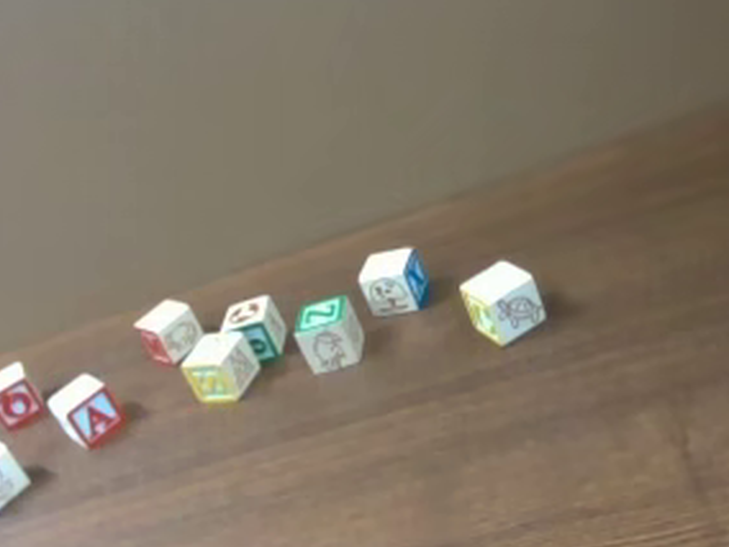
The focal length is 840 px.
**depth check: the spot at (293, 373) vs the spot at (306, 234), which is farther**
The spot at (306, 234)

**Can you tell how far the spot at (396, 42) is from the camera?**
57.8 centimetres

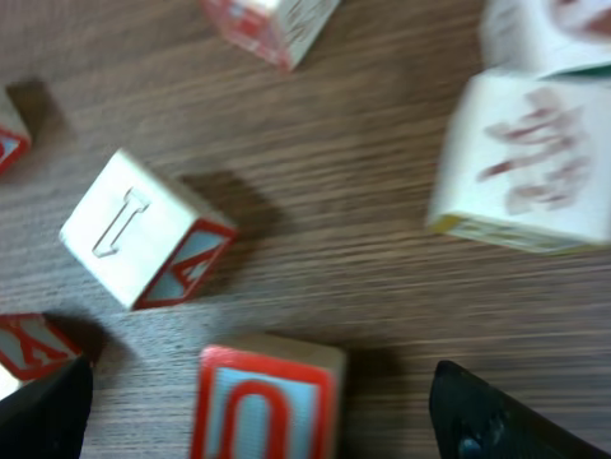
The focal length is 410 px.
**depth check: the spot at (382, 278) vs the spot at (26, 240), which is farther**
The spot at (26, 240)

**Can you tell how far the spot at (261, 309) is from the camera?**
12.6 centimetres

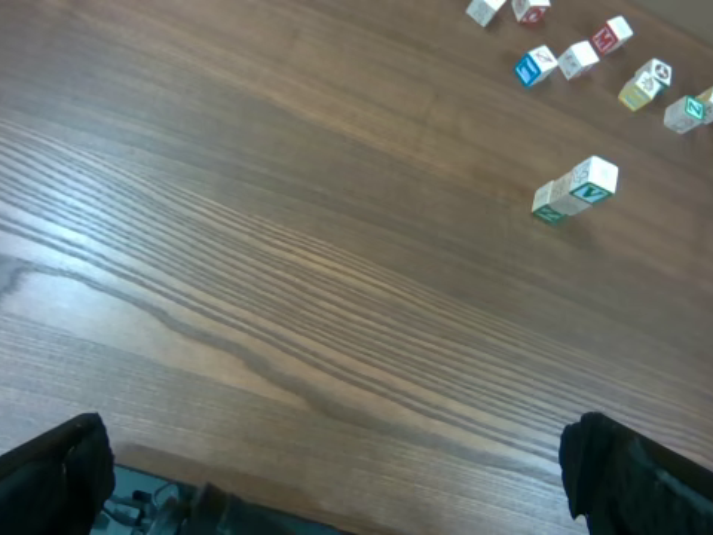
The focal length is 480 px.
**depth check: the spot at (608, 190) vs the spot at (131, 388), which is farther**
The spot at (608, 190)

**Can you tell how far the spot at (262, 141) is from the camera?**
47.2 centimetres

